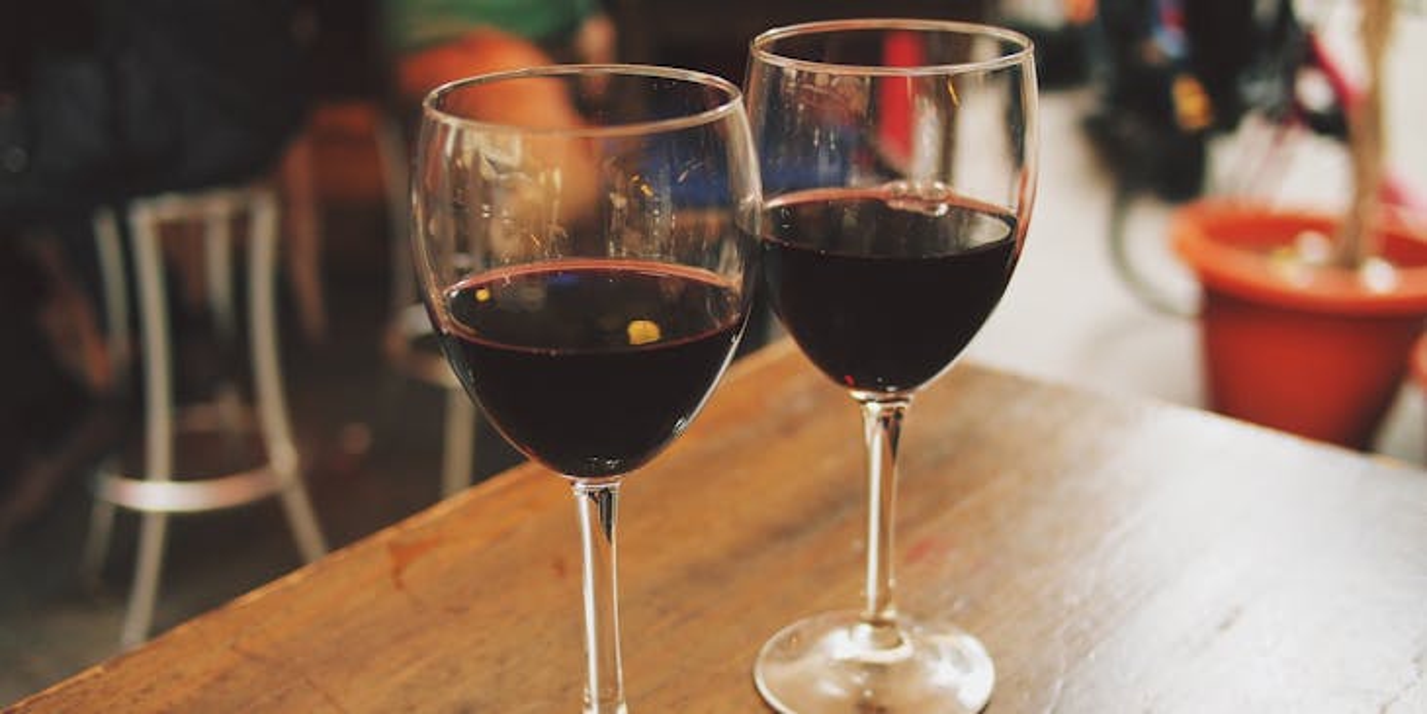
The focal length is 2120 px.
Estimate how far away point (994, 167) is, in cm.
176.4
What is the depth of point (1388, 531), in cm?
199.9
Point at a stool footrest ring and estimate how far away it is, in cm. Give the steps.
Pixel: (188, 491)
Endpoints: (94, 493), (282, 488)
Span in pixels = √((282 − 94)² + (493 − 488)²) = 188 px
Physical span ≈ 32.9 cm
Depth = focal length × physical span / span in pixels = 2120 × 32.9 / 188 = 371.0 cm
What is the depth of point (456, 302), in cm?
163.5
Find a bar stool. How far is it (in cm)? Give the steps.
Pixel: (159, 386)
Endpoints: (139, 640), (206, 190)
Span in pixels = √((206 − 139)² + (640 − 190)²) = 455 px
Physical span ≈ 79.2 cm
Depth = focal length × physical span / span in pixels = 2120 × 79.2 / 455 = 369.0 cm
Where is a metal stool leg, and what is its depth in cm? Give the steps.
Pixel: (155, 421)
Endpoints: (139, 640), (147, 210)
Span in pixels = √((147 − 139)² + (640 − 210)²) = 430 px
Physical span ≈ 72.5 cm
Depth = focal length × physical span / span in pixels = 2120 × 72.5 / 430 = 357.4 cm
